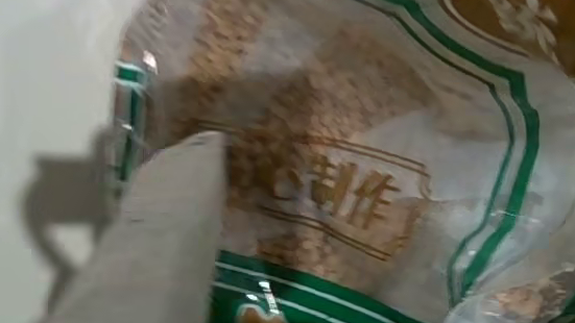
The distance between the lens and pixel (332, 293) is 92 mm.
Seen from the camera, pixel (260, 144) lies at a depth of 98 mm.
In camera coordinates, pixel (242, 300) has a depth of 96 mm.
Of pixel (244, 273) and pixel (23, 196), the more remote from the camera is pixel (23, 196).
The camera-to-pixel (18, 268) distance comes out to 249 mm.
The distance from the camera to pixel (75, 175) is 252 mm.
